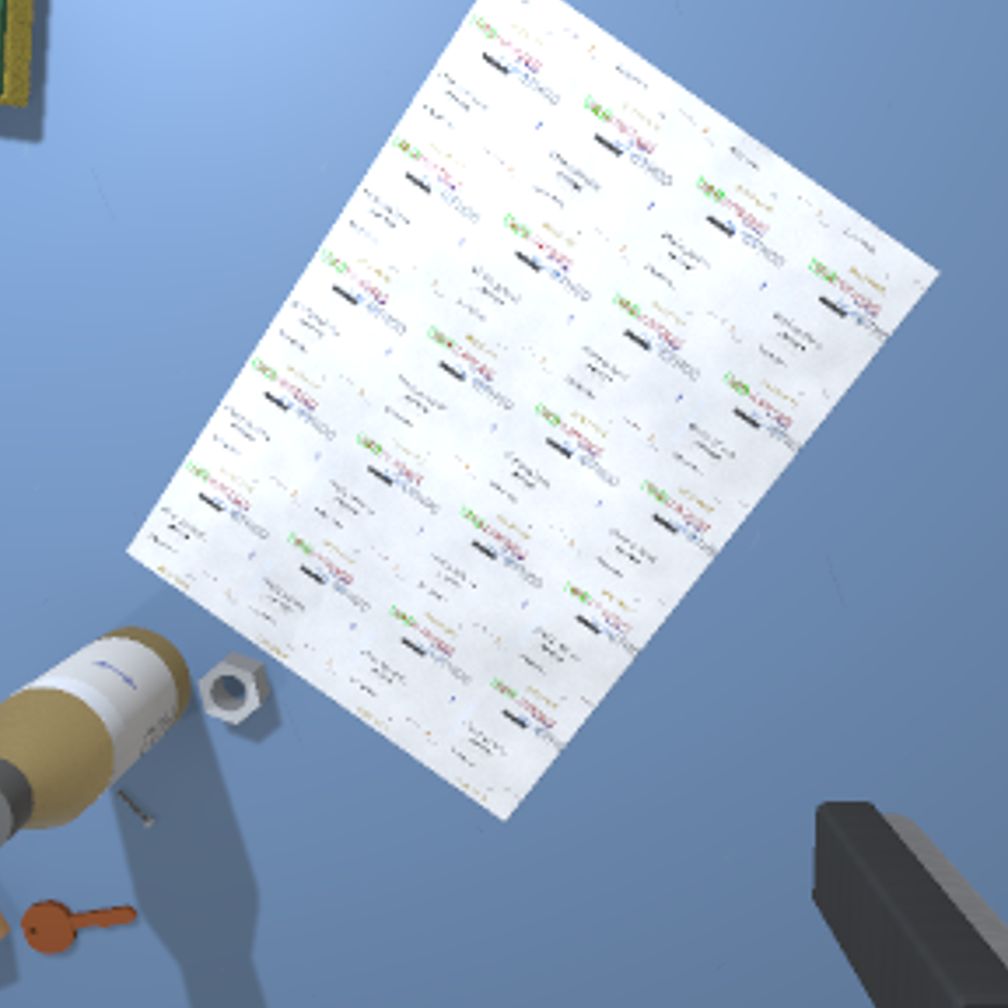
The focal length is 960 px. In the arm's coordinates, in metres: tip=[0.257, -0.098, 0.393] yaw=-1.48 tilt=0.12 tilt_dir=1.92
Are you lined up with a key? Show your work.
Key: at (61, 925)
Going straight down, the gripper lands at: (548, 454)
Gap right in the image ≈ -0.234 m
Gap up in the image ≈ -0.234 m
Image right, in the arm's axes = (cos(yaw), sin(yaw)) = (cos(-1.48), sin(-1.48)) = (0.091, -0.996)
Image up, in the arm's axes = (-sin(yaw), cos(yaw)) = (0.996, 0.091)
Move = gap right * image right + gap up * image up = -0.234 * (0.091, -0.996) + (-0.234) * (0.996, 0.091) = (-0.254, 0.212) m
Goal = tip + move = (0.257, -0.098) + (-0.254, 0.212) = (0.003, 0.114) m
Length of the move = sqrt((-0.254)^2 + 0.212^2) = 0.331 m
Lined up (within 0.02 m)? 0.331 >= 0.02, so no
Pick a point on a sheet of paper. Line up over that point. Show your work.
Sheet of paper: at (523, 393)
Going straight down, the gripper lands at: (548, 454)
Gap right in the image ≈ -0.011 m
Gap up in the image ≈ 0.025 m
Image right, in the arm's axes = (cos(yaw), sin(yaw)) = (cos(-1.48), sin(-1.48)) = (0.091, -0.996)
Image up, in the arm's axes = (-sin(yaw), cos(yaw)) = (0.996, 0.091)
Move = gap right * image right + gap up * image up = -0.011 * (0.091, -0.996) + 0.025 * (0.996, 0.091) = (0.024, 0.013) m
Goal = tip + move = (0.257, -0.098) + (0.024, 0.013) = (0.281, -0.085) m
Length of the move = sqrt(0.024^2 + 0.013^2) = 0.027 m
Already lined up (within 0.02 m)? 0.027 >= 0.02, so no
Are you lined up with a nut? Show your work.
Nut: at (222, 698)
Going straight down, the gripper lands at: (548, 454)
Gap right in the image ≈ -0.146 m
Gap up in the image ≈ -0.112 m
Image right, in the arm's axes = (cos(yaw), sin(yaw)) = (cos(-1.48), sin(-1.48)) = (0.091, -0.996)
Image up, in the arm's axes = (-sin(yaw), cos(yaw)) = (0.996, 0.091)
Move = gap right * image right + gap up * image up = -0.146 * (0.091, -0.996) + (-0.112) * (0.996, 0.091) = (-0.125, 0.135) m
Goal = tip + move = (0.257, -0.098) + (-0.125, 0.135) = (0.132, 0.037) m
Length of the move = sqrt((-0.125)^2 + 0.135^2) = 0.184 m
Lined up (within 0.02 m)? 0.184 >= 0.02, so no
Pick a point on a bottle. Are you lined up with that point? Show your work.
Bottle: at (68, 733)
Going straight down, the gripper lands at: (548, 454)
Gap right in the image ≈ -0.171 m
Gap up in the image ≈ -0.093 m
Image right, in the arm's axes = (cos(yaw), sin(yaw)) = (cos(-1.48), sin(-1.48)) = (0.091, -0.996)
Image up, in the arm's axes = (-sin(yaw), cos(yaw)) = (0.996, 0.091)
Move = gap right * image right + gap up * image up = -0.171 * (0.091, -0.996) + (-0.093) * (0.996, 0.091) = (-0.108, 0.162) m
Goal = tip + move = (0.257, -0.098) + (-0.108, 0.162) = (0.149, 0.064) m
Length of the move = sqrt((-0.108)^2 + 0.162^2) = 0.195 m
Lined up (within 0.02 m)? 0.195 >= 0.02, so no
